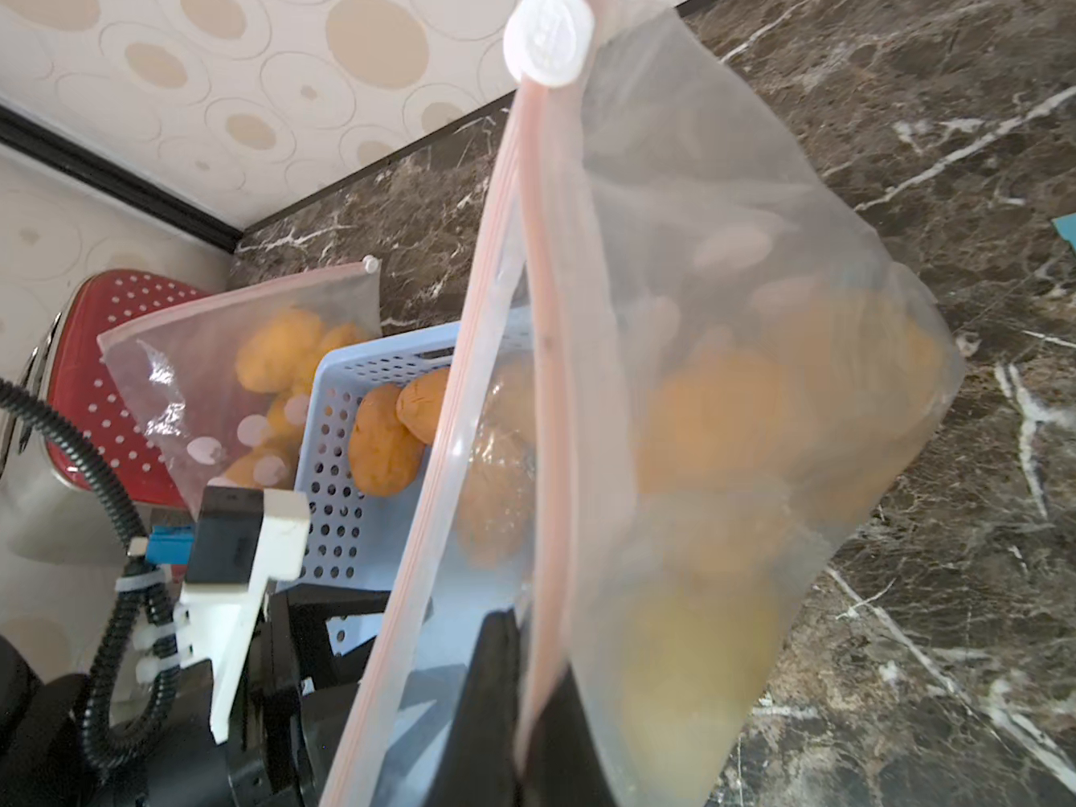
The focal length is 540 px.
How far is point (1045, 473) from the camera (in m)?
0.257
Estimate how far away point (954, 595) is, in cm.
26.1
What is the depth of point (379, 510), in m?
0.465
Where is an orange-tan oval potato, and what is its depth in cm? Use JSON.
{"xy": [385, 451], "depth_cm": 43.0}
